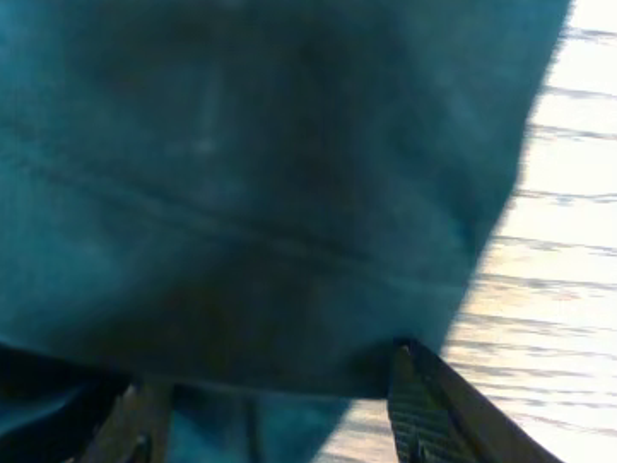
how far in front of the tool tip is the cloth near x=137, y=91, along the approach 2.4 centimetres
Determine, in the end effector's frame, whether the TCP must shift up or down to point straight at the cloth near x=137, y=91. up
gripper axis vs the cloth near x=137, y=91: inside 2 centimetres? no
